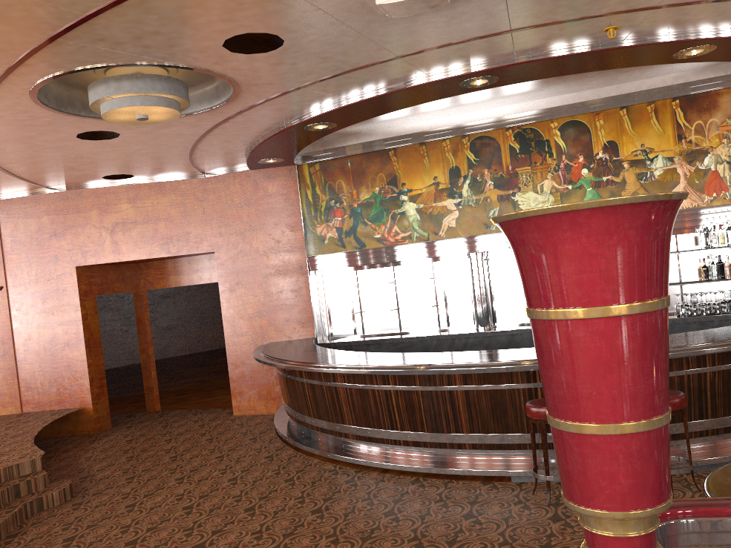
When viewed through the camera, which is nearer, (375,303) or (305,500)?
(305,500)

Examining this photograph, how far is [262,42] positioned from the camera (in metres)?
5.41

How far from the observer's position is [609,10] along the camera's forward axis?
4775 mm

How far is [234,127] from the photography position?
7.03m

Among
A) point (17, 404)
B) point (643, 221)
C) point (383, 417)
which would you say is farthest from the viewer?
point (17, 404)

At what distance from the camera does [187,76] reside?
5825 mm

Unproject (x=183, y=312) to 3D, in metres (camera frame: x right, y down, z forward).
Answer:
(-5.59, 1.19, 20.24)

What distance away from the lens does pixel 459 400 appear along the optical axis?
19.2ft

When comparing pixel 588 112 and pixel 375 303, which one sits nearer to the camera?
pixel 588 112

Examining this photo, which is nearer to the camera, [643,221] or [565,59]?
[643,221]

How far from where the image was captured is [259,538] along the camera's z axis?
4974 mm

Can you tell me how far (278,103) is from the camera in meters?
6.28

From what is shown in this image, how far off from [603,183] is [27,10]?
21.4 feet

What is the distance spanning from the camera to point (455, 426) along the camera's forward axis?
5921 mm

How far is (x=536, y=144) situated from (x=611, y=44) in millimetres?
2836

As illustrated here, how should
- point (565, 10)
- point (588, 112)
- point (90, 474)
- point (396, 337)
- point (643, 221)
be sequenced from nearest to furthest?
1. point (643, 221)
2. point (565, 10)
3. point (90, 474)
4. point (588, 112)
5. point (396, 337)

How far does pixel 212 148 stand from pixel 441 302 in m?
3.64

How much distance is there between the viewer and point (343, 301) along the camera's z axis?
31.5 feet

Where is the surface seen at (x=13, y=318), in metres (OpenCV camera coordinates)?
(-5.18, 0.66, 9.69)

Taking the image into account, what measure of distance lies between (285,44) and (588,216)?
3972 millimetres

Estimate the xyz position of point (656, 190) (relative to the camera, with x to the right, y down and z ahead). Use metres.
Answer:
(3.48, -1.00, 7.87)

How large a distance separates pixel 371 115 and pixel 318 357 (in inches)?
104

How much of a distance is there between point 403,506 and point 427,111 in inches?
193
